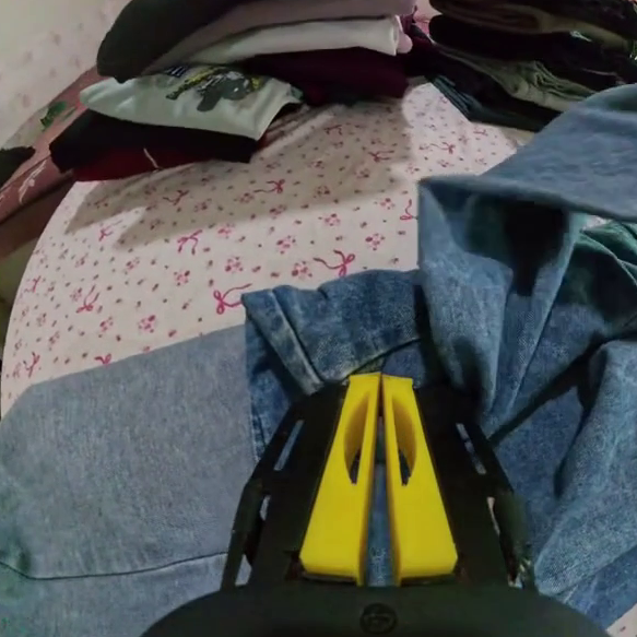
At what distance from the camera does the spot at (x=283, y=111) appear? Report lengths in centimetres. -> 42.5 centimetres
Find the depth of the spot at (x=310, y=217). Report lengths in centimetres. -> 29.2 centimetres
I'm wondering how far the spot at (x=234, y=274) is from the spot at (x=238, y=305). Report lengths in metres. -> 0.033 metres
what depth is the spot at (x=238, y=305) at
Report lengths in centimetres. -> 24.7 centimetres
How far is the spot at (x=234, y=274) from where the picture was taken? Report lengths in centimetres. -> 26.5 centimetres
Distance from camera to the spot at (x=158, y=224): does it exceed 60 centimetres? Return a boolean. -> false
